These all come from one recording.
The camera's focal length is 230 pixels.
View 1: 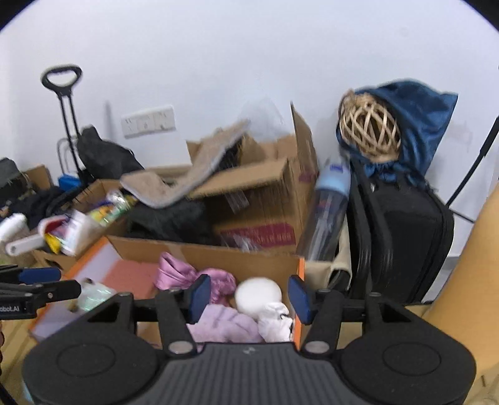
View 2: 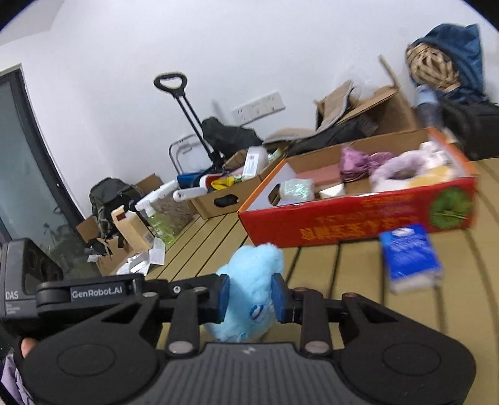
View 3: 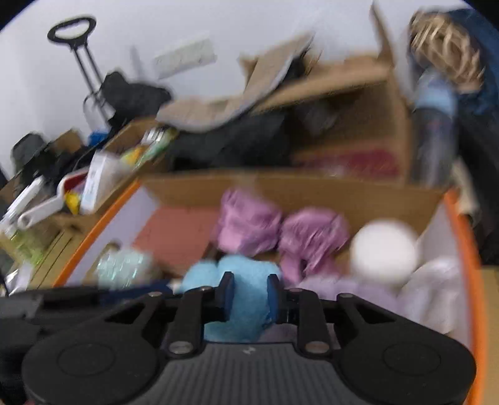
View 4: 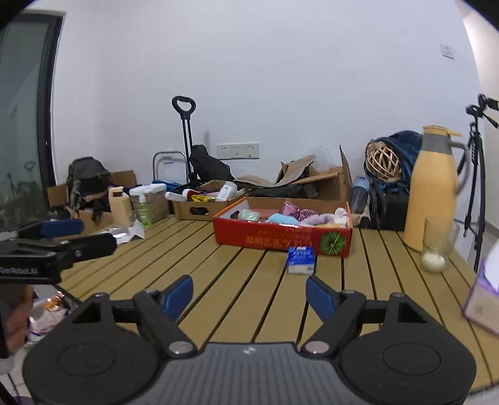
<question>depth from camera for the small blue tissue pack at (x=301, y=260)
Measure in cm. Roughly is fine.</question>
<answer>around 44cm</answer>
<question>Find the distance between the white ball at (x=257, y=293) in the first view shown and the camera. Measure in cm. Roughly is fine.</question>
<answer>around 29cm</answer>
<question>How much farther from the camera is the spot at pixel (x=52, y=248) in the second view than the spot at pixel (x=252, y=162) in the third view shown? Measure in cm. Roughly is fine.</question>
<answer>188cm</answer>
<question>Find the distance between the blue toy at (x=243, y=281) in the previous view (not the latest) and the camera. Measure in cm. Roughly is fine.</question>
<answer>around 14cm</answer>
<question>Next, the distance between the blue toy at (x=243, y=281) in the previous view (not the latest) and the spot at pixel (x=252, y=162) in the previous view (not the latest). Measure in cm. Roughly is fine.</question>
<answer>around 14cm</answer>
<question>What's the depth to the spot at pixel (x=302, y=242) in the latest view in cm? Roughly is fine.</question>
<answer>around 50cm</answer>
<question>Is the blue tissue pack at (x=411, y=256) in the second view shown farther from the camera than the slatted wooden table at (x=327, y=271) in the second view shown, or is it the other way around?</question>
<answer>the slatted wooden table</answer>
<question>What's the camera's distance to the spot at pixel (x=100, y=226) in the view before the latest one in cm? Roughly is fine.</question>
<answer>around 21cm</answer>
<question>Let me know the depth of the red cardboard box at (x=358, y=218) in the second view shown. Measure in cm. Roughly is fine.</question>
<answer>around 25cm</answer>
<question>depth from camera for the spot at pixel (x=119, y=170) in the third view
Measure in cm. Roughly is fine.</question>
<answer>around 27cm</answer>
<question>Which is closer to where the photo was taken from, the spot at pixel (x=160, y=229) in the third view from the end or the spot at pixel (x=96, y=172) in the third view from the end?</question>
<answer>the spot at pixel (x=160, y=229) in the third view from the end</answer>
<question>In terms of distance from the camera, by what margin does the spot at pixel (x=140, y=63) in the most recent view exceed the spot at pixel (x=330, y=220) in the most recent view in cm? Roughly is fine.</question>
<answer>around 69cm</answer>
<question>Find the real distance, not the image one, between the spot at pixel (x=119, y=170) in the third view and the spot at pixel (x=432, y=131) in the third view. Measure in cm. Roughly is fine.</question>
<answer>around 42cm</answer>
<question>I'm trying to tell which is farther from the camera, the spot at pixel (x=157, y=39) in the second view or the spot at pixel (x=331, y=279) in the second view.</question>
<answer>the spot at pixel (x=157, y=39) in the second view</answer>
